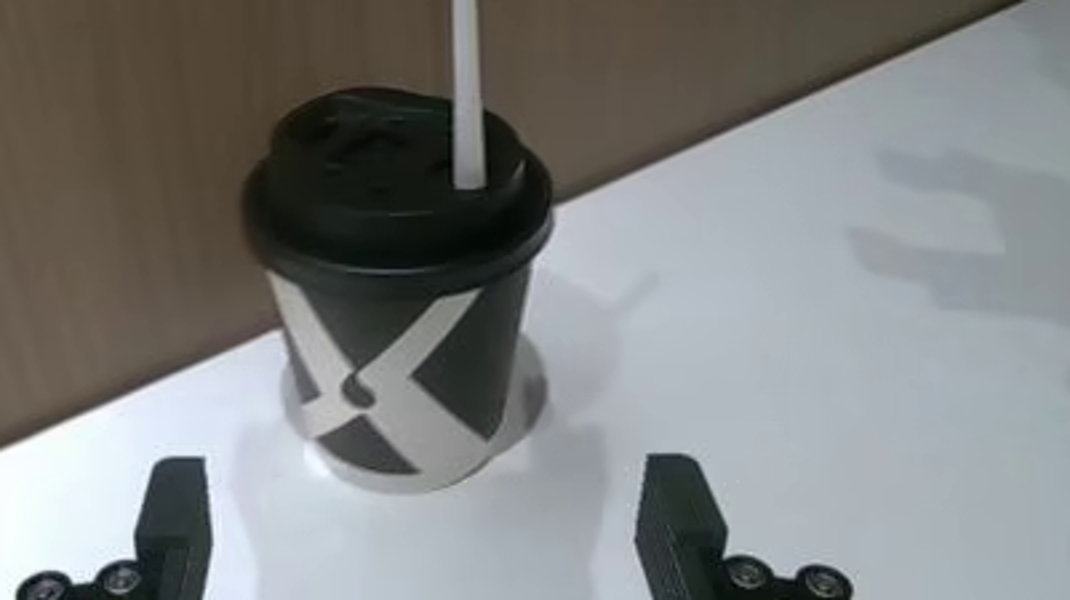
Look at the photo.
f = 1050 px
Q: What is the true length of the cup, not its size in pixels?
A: 115 mm
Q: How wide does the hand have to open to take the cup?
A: 75 mm
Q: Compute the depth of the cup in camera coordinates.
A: 265 mm
